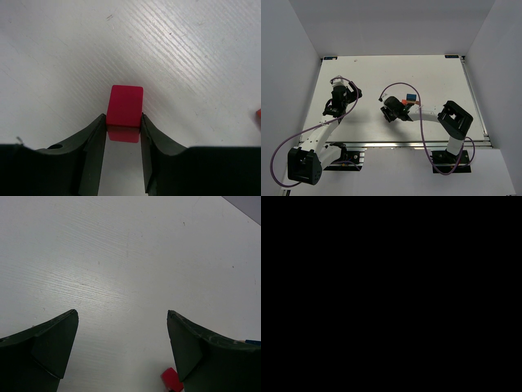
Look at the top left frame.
Q: Confirm or deny: the magenta-red block at (124, 107) is wider than 0.01 m.
A: Yes.
Q: Next: overall length of the magenta-red block at (124, 107). Measure in m. Leave out the unit.
A: 0.056
Q: Say the depth of the magenta-red block at (124, 107). Measure in m. Leave out the unit.
A: 0.140
